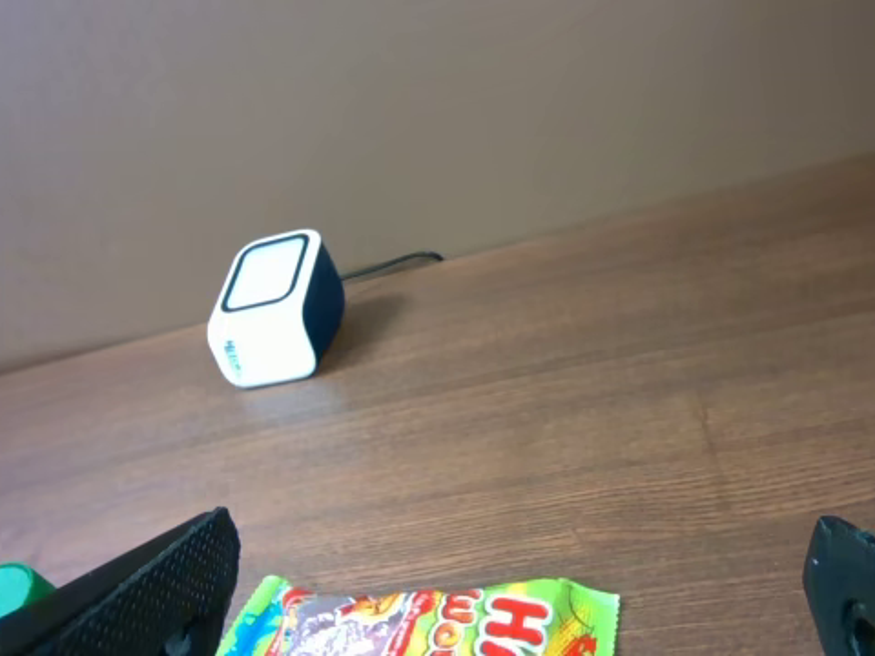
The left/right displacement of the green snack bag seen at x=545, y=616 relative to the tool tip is 0.9 centimetres to the right.
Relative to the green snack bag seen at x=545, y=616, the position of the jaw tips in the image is higher.
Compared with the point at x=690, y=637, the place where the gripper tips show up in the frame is higher.
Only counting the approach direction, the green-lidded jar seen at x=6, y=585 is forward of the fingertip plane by 10.2 centimetres.
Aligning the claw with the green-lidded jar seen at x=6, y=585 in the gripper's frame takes 21.3 centimetres to the left and 12.7 centimetres down.
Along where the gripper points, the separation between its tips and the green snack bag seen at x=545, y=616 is 9.5 centimetres.
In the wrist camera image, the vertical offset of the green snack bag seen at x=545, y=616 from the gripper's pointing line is 13.3 centimetres down.
